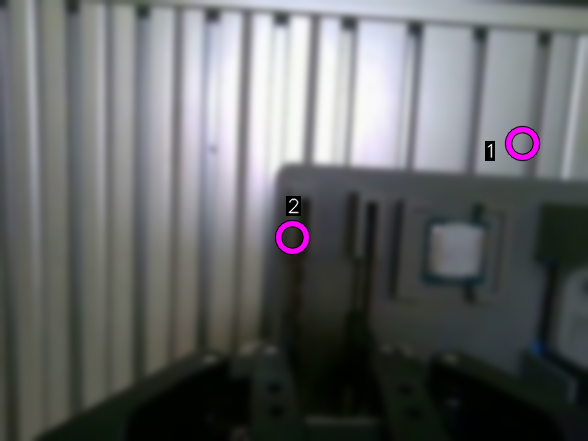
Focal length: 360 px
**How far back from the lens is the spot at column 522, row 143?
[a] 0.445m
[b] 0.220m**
b

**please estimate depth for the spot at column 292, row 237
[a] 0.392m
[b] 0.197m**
b

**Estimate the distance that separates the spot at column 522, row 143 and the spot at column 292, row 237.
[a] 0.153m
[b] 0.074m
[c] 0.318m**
a

